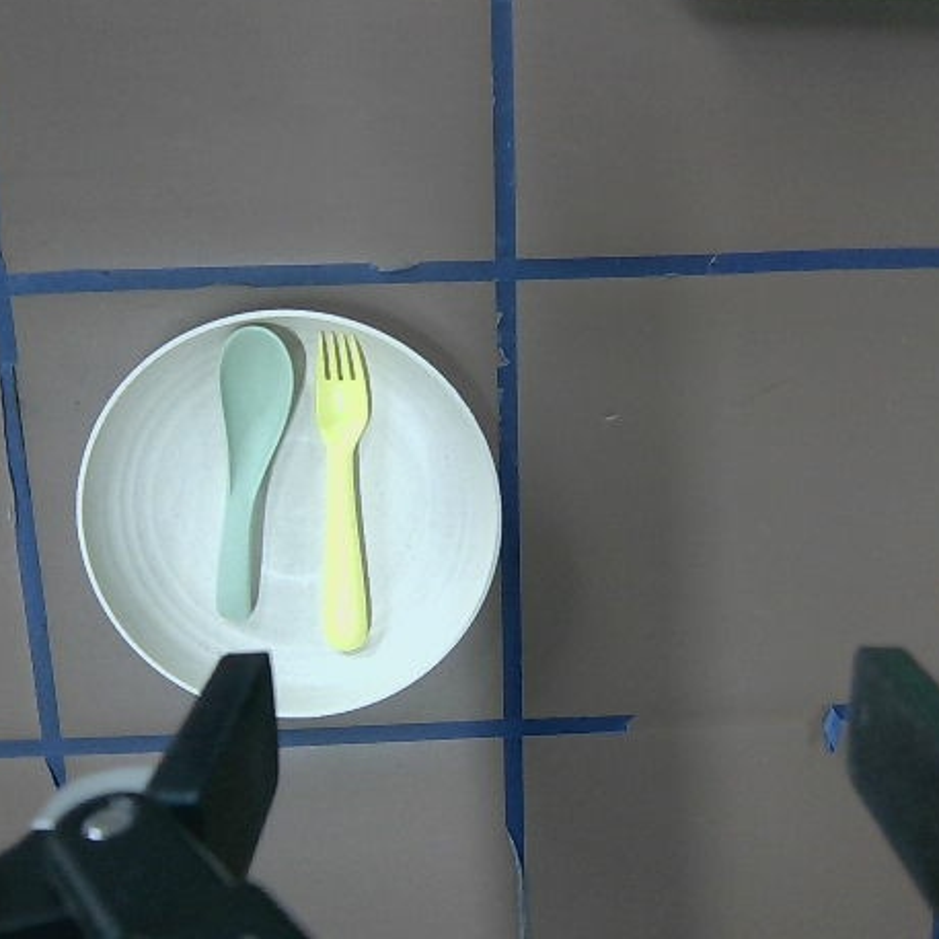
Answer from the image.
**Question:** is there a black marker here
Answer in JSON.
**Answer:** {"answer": false}

**Question:** Please find the distance between the yellow fork at (348, 520) and the gripper's fingertips. Use centimeters. Answer in JSON.
**Answer:** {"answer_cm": 32.0}

